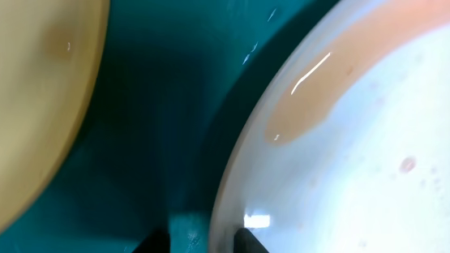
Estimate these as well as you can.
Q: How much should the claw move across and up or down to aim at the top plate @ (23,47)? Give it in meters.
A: left 0.047 / up 0.065
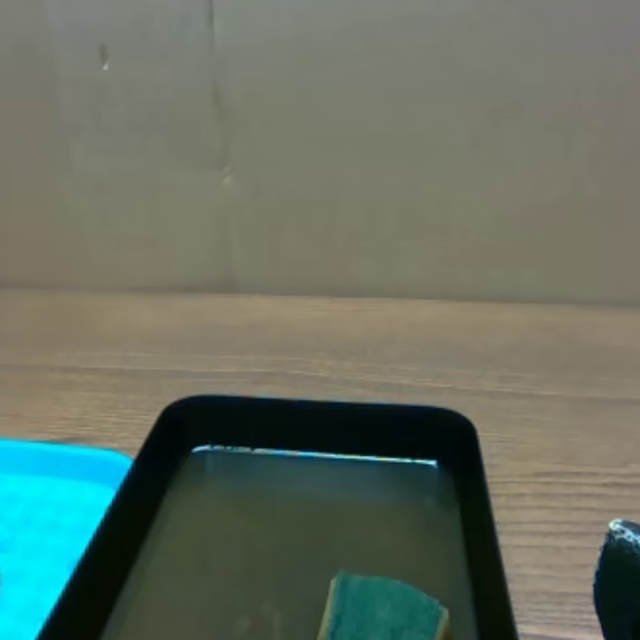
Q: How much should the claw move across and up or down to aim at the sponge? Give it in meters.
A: right 0.037 / down 0.149
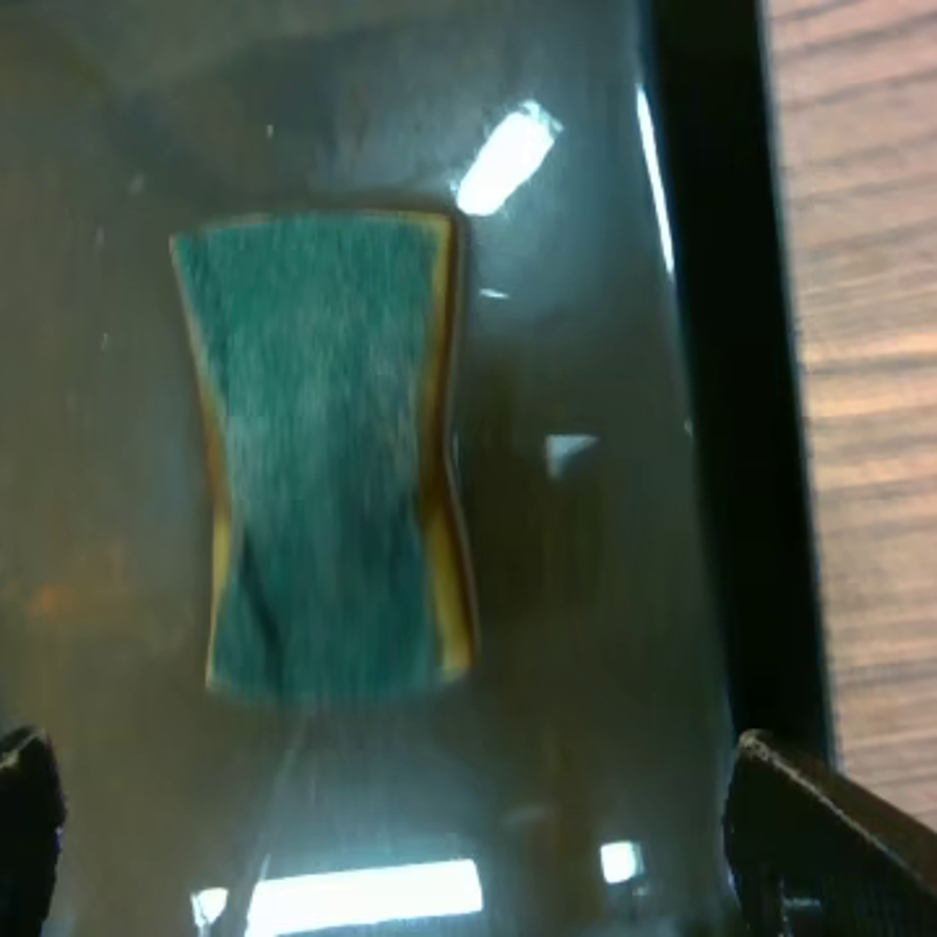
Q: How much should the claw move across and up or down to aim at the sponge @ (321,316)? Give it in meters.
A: left 0.013 / up 0.032
